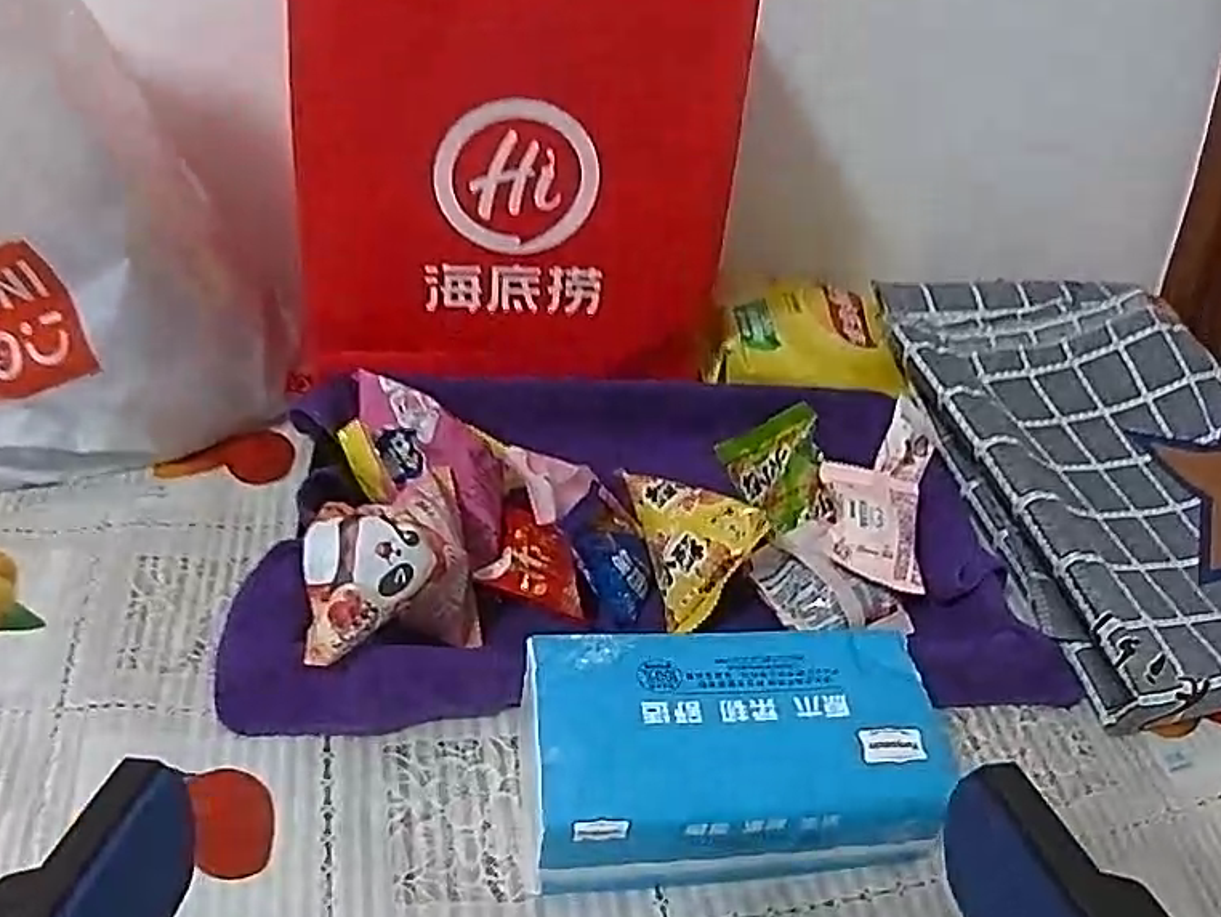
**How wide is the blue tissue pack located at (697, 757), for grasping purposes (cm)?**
9.2 cm

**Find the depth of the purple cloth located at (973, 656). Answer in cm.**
41.6 cm

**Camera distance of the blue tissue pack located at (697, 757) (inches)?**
13.1 in

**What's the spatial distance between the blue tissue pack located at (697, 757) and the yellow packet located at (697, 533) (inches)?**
5.5 in

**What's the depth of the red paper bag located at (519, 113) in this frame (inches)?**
18.2 in

